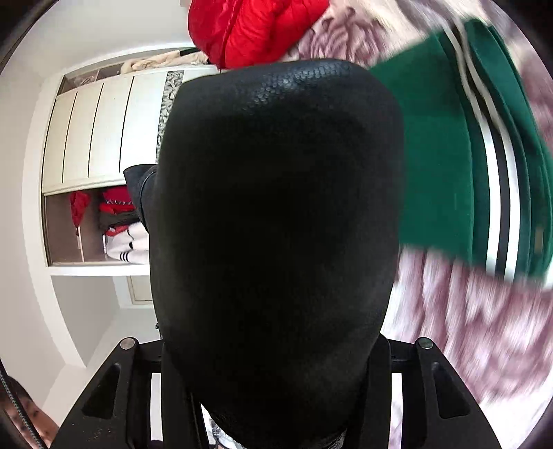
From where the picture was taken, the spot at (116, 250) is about 157 centimetres away.
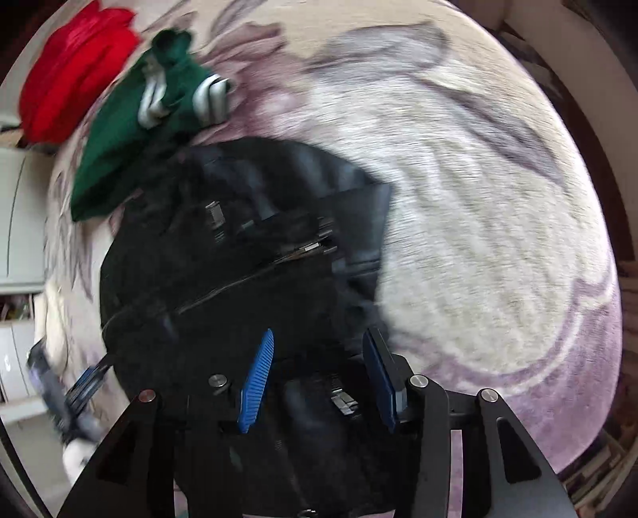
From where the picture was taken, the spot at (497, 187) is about 21 centimetres away.
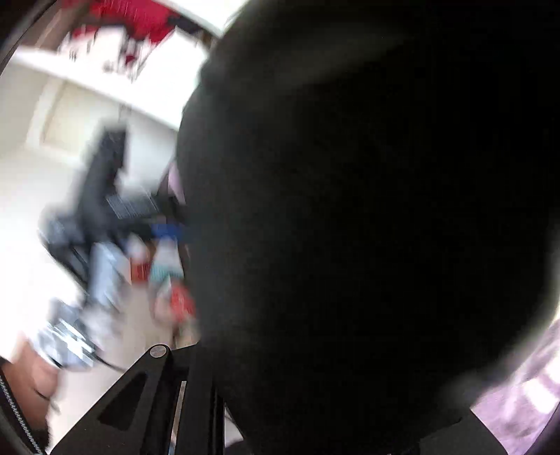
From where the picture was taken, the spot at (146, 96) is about 95 centimetres away.
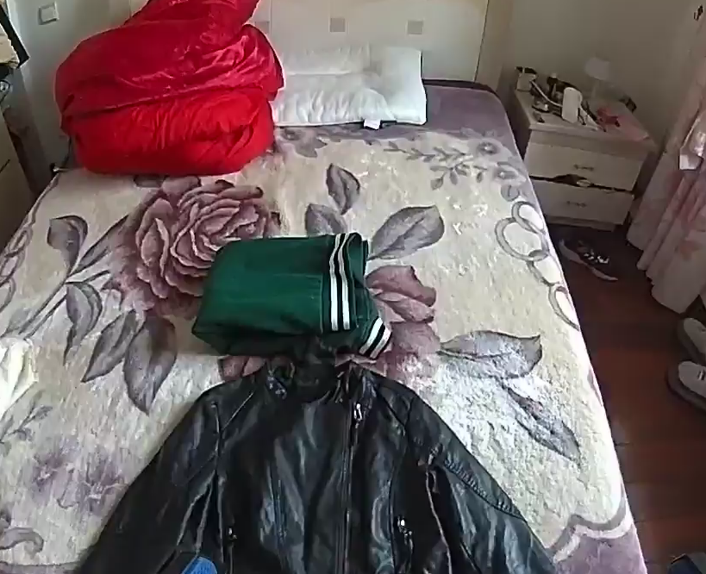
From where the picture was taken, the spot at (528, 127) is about 197 centimetres away.
